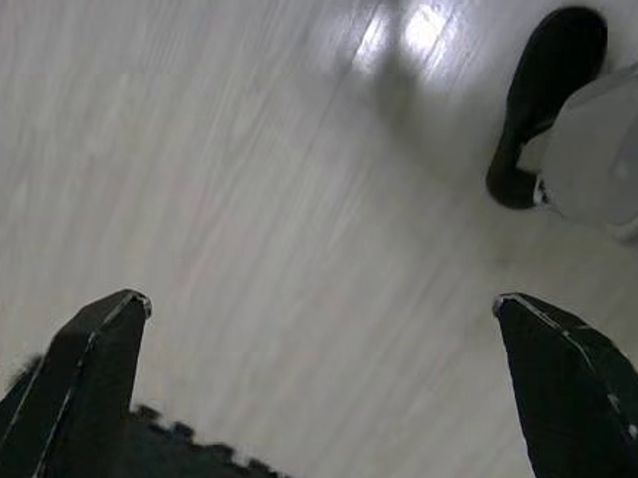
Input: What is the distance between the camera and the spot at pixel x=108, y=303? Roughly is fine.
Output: 10 cm
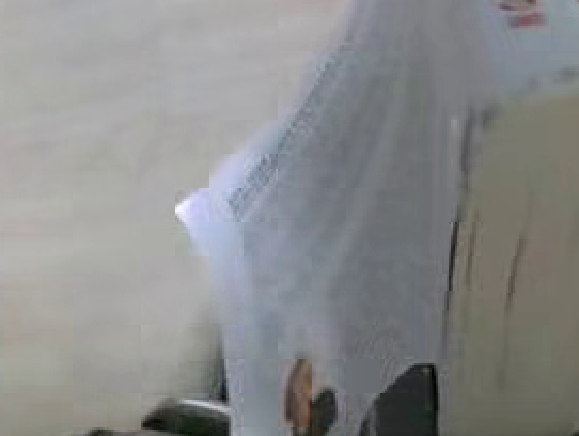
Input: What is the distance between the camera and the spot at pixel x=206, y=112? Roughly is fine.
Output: 70 cm
